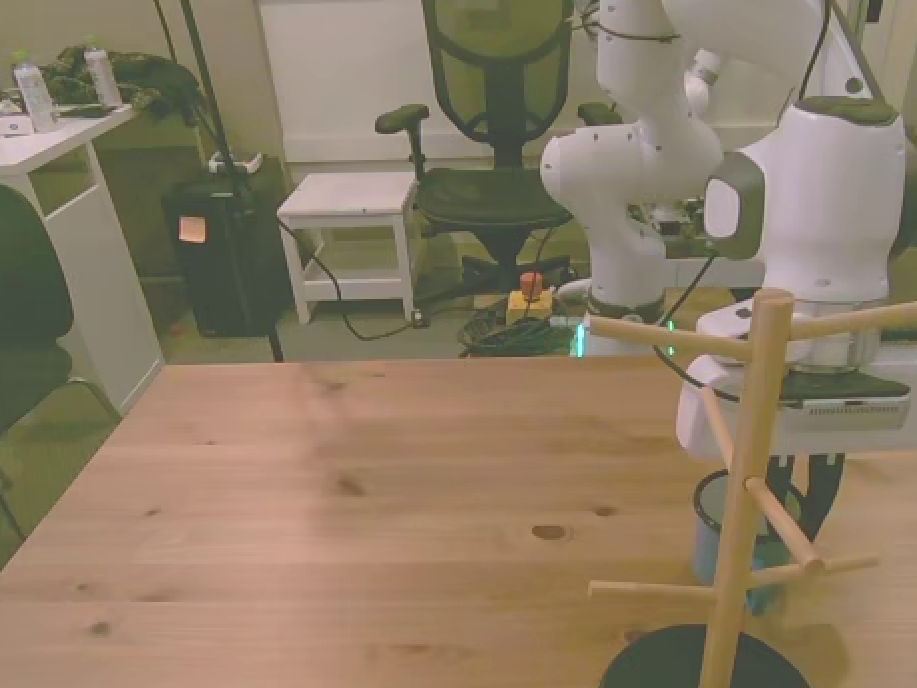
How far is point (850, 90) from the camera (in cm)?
65.0
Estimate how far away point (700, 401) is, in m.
0.575
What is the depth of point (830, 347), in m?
0.545
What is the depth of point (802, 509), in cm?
64.3
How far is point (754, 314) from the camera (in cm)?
56.9
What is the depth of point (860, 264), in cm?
52.8
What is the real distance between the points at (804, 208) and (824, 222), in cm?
1.7
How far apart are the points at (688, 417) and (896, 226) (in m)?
0.190
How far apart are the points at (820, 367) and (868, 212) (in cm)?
11.2
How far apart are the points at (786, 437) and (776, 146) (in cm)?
21.2
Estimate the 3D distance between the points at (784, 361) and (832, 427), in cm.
7.2
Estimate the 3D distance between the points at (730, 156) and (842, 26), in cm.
17.6
